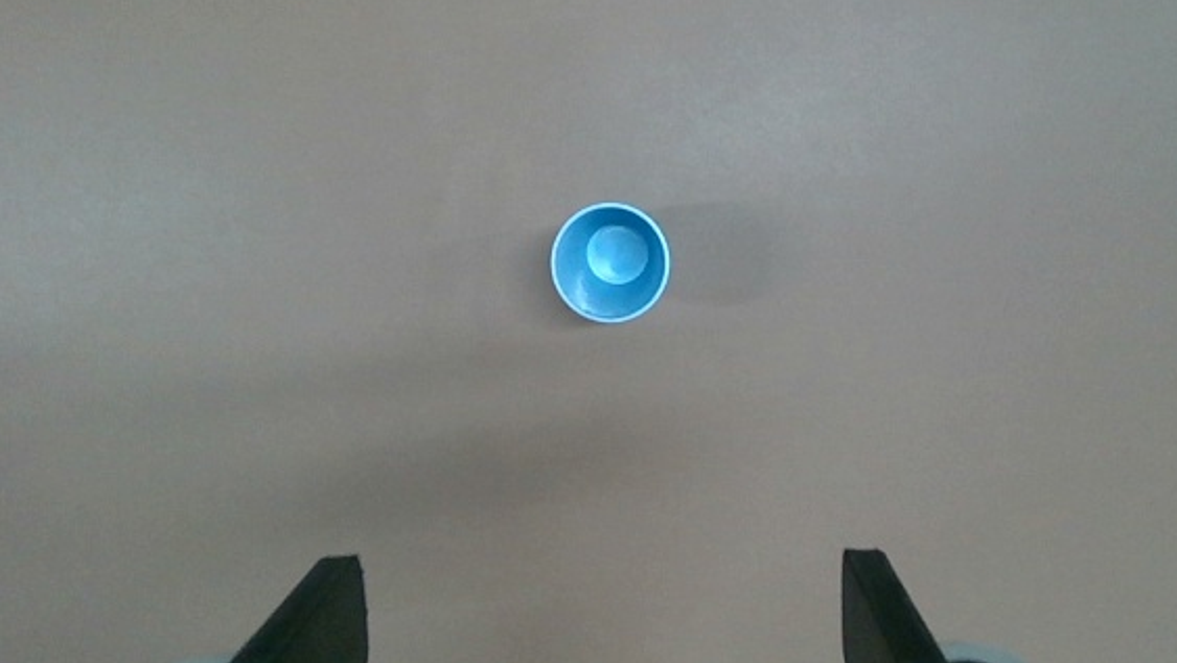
how wide is the light-blue cup seen at 607,256, more than 16 centimetres? (yes/no)
No
What is the distance between the camera and the light-blue cup seen at 607,256 (cm)?
62.8 centimetres
